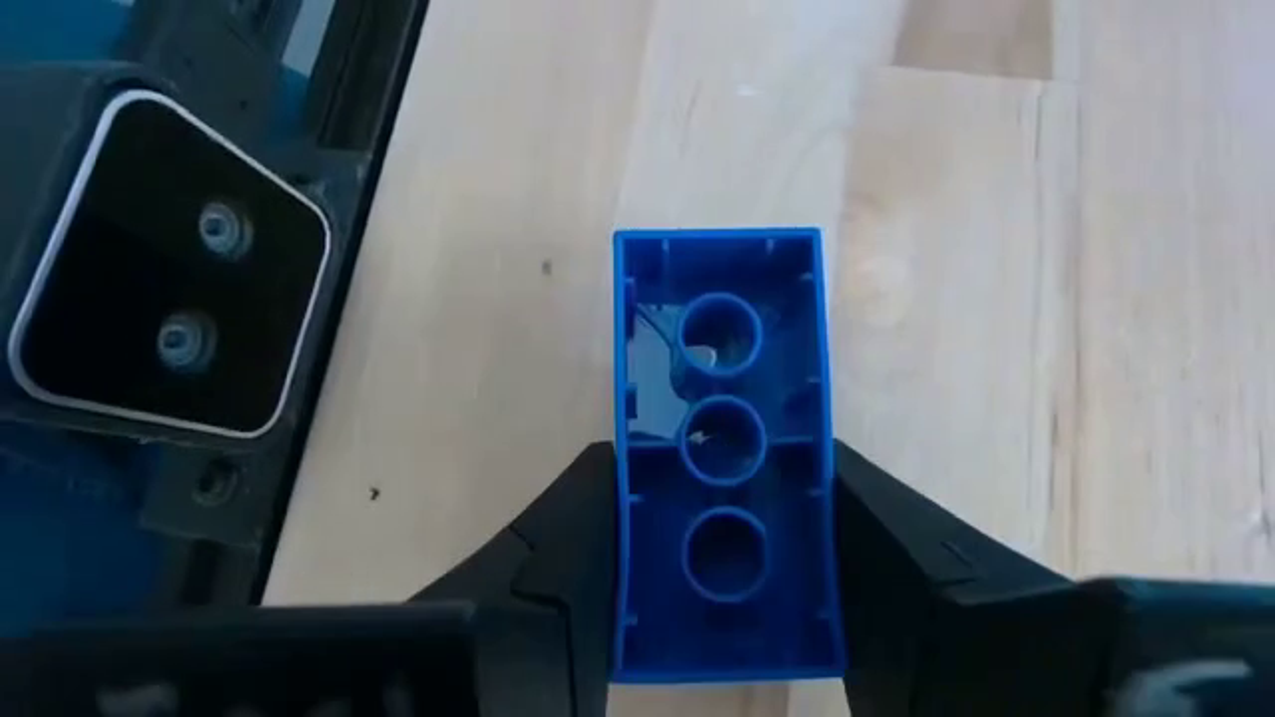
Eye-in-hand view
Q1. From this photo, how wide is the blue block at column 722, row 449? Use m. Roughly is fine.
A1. 0.03m.

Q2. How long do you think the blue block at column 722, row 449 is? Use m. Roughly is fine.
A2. 0.06m.

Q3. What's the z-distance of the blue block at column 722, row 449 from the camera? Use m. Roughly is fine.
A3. 0.09m.

